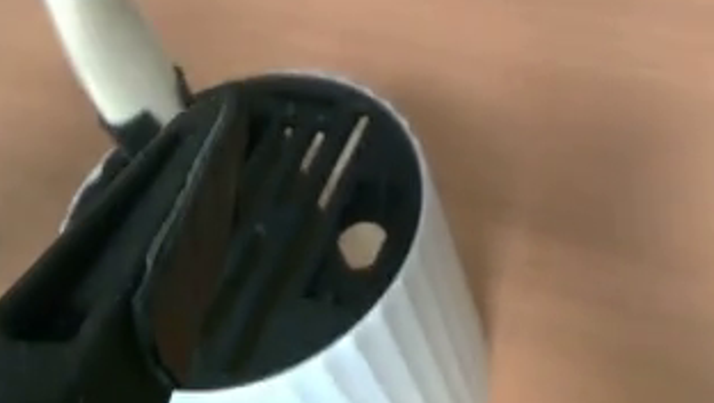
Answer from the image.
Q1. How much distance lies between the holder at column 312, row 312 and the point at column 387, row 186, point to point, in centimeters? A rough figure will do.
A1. 6 centimeters or so.

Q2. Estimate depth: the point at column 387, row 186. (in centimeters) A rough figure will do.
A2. The depth is 32 centimeters.

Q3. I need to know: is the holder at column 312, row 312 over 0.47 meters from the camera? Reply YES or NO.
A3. NO

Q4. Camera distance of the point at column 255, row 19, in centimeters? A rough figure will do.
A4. It's about 74 centimeters away.

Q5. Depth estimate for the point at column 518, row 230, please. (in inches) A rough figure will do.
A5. 21 inches, roughly.

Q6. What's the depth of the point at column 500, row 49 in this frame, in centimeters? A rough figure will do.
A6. The point at column 500, row 49 sits about 64 centimeters away.

